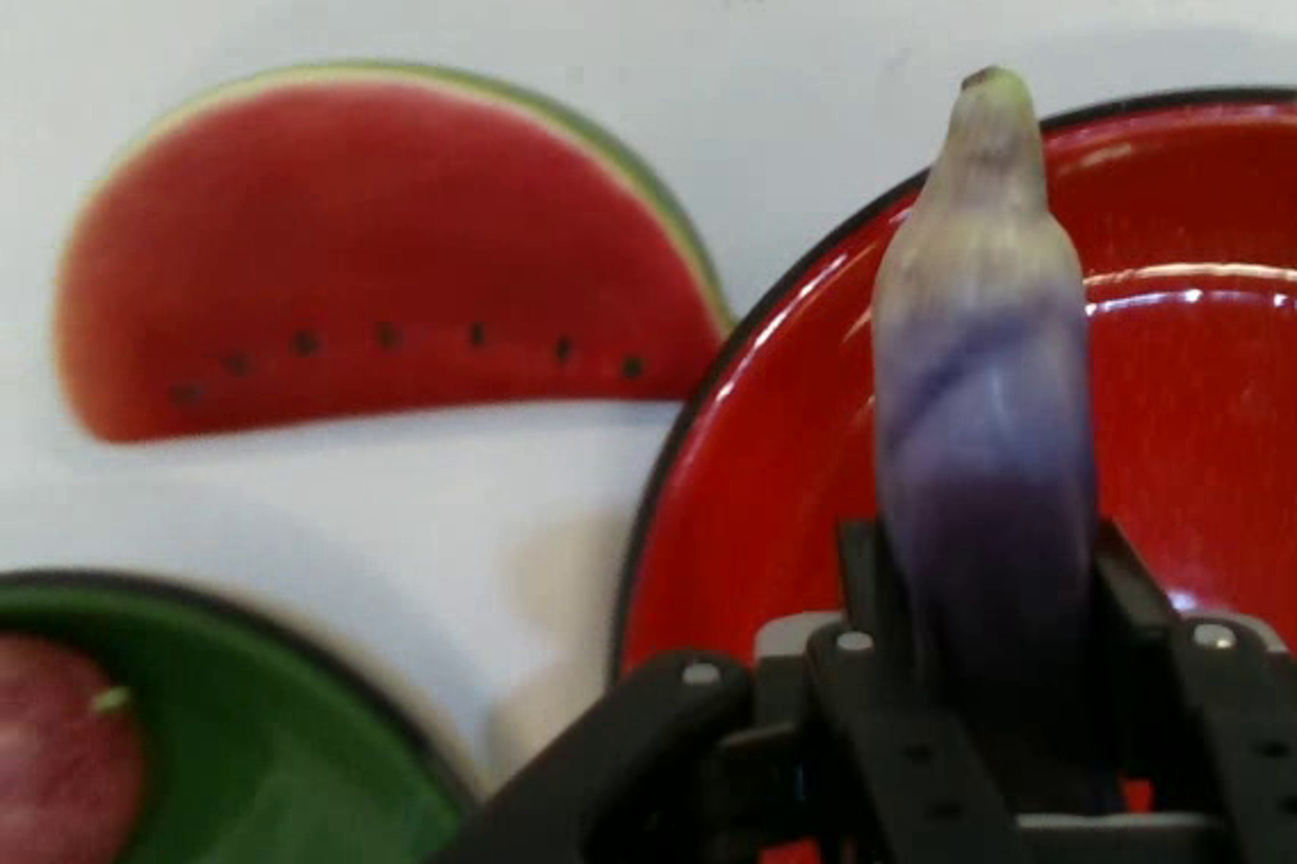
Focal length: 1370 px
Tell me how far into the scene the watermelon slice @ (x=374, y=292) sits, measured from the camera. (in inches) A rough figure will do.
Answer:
12 inches or so.
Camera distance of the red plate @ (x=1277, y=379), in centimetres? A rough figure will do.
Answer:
29 centimetres from the camera.
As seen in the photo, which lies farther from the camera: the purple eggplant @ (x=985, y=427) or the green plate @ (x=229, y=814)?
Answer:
I'd go with the green plate.
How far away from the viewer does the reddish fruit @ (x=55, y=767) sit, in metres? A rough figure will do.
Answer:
Depth: 0.27 metres.
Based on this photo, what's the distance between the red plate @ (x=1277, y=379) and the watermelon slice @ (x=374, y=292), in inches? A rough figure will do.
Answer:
About 8 inches.
